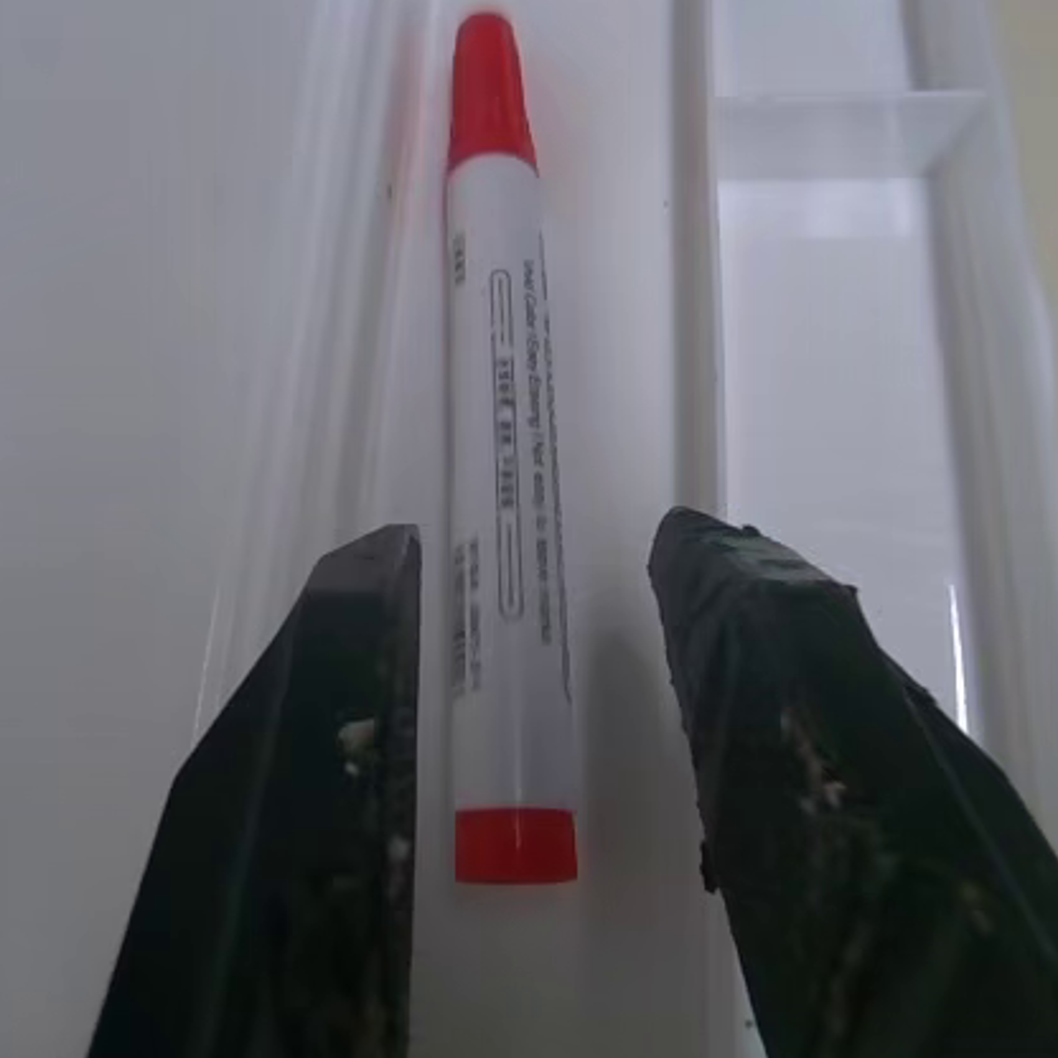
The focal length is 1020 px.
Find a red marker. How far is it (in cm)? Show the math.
Position in the image: (509, 629)
Opposite edges: (450, 450), (555, 446)
Span in the image = √((555 - 450)² + (450 - 446)²) = 105 px
Real span ≈ 1.3 cm
Distance = focal length × real span / span in the image = 1020 × 1.3 / 105 = 12.6 cm
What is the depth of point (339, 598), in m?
0.077
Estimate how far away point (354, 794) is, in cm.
6.3
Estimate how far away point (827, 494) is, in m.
0.127
